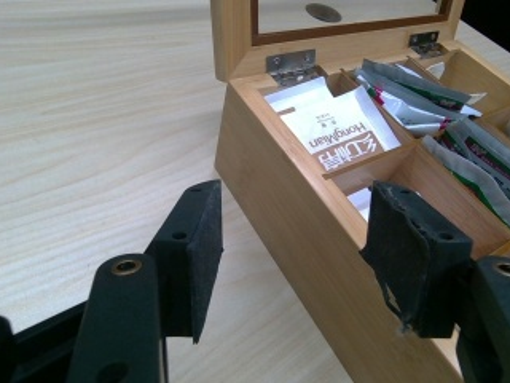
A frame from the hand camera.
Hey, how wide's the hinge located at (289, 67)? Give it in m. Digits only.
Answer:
0.020
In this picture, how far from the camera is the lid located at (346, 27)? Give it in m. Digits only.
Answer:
0.233
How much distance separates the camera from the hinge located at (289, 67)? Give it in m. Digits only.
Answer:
0.214
